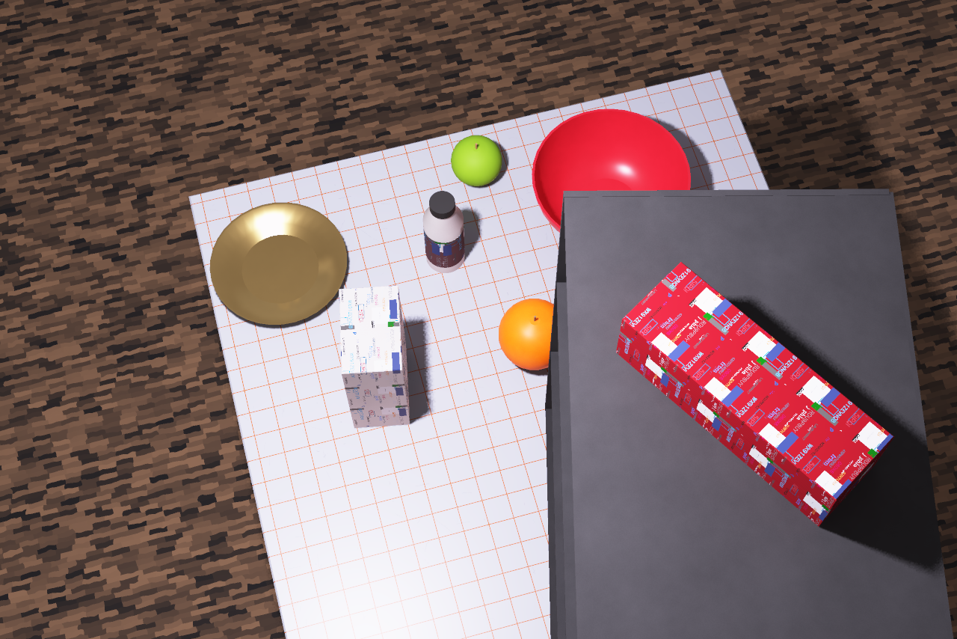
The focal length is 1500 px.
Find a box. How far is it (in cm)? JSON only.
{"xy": [751, 393], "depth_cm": 114.8}
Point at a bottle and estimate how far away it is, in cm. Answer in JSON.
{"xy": [443, 233], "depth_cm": 174.6}
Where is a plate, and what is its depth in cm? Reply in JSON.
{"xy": [278, 263], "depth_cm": 183.7}
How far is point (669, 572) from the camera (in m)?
1.158
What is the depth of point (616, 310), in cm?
125.2
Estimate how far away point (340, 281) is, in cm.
180.7
